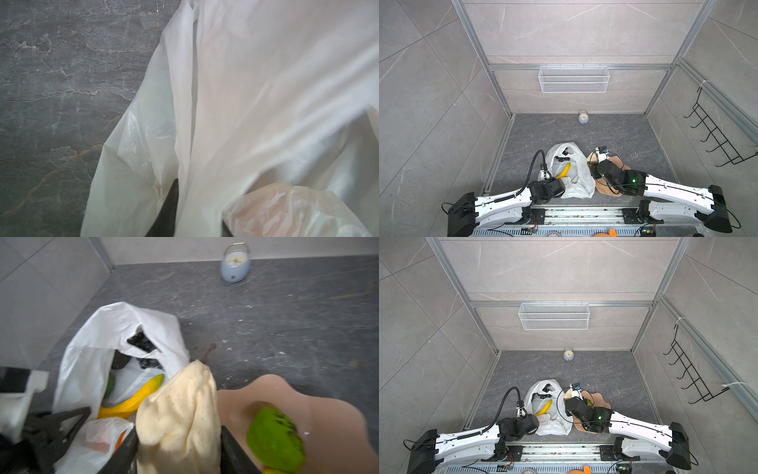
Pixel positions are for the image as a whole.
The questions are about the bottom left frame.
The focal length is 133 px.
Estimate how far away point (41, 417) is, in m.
0.212
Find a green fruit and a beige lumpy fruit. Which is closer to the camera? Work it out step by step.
Green fruit: at (274, 438), depth ≈ 17.1 cm
Beige lumpy fruit: at (178, 401), depth ≈ 8.1 cm
Depths: 8.1 < 17.1
Answer: beige lumpy fruit
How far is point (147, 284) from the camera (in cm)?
53.4
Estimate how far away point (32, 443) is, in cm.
17.2
